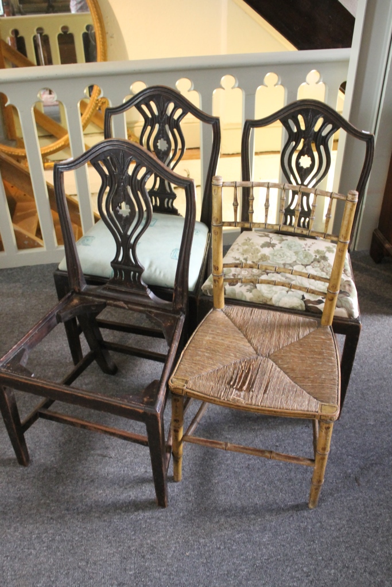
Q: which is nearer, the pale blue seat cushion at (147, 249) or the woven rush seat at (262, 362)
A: The woven rush seat
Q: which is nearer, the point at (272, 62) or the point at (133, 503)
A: The point at (133, 503)
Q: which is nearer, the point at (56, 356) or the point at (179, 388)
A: The point at (179, 388)
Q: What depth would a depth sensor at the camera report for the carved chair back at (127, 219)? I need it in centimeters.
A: 201 cm
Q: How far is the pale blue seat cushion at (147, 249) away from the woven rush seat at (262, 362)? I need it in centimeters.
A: 59 cm
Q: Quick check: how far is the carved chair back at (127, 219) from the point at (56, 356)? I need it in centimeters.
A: 80 cm
